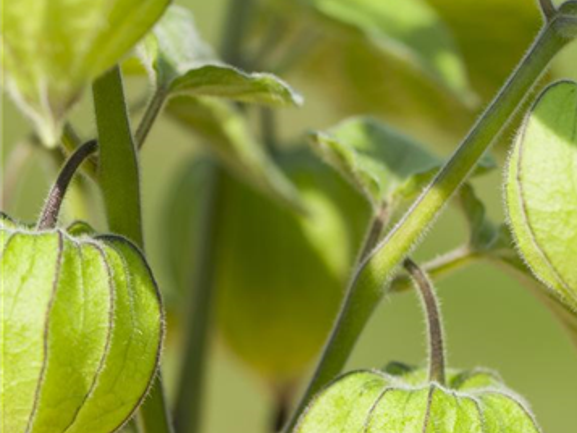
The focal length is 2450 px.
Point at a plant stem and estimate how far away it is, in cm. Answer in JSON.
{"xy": [151, 407], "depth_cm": 27.4}
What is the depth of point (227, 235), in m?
0.388
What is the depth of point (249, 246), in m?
0.387
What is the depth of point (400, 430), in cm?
27.0
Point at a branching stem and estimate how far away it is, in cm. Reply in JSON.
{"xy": [430, 320], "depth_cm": 28.0}
